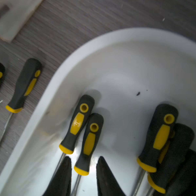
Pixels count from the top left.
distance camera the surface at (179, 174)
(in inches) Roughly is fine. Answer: 4
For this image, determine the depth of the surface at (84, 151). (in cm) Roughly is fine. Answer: 11
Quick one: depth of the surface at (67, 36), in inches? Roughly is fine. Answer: 5
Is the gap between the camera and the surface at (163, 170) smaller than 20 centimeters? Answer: Yep
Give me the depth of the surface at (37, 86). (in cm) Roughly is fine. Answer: 12
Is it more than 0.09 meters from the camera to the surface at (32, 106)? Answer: Yep
